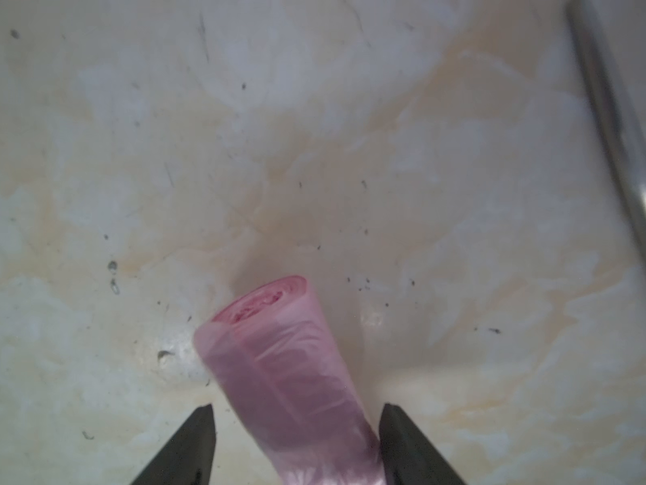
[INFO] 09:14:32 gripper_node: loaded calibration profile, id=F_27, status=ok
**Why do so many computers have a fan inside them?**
The fan moves air over hot parts such as the processor to keep them from overheating.

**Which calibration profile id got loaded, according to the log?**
The loaded calibration profile id was F_27.

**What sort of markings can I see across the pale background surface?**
It has a marble-like pattern of tan veins, with small dark specks scattered over it.

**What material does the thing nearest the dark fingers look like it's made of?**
It looks like thin, slightly shiny plastic film.

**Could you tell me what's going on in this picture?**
A pink roll lies on a cream, marbled surface close to two dark gripper fingertips, with part of a grey, metallic-edged object at the upper right.

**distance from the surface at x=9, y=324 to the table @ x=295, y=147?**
12.1 cm

